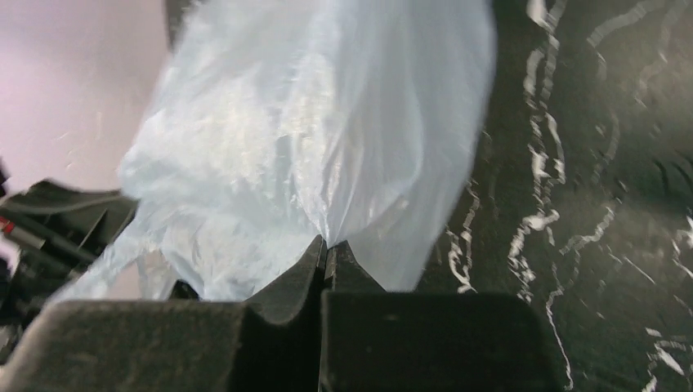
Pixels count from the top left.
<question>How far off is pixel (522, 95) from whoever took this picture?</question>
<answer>236 mm</answer>
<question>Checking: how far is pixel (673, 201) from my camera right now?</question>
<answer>187 mm</answer>
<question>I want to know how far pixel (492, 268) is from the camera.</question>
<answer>273 mm</answer>
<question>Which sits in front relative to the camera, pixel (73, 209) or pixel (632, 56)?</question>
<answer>pixel (632, 56)</answer>
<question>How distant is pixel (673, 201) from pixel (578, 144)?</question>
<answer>56 mm</answer>
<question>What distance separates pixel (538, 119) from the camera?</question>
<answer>231 mm</answer>
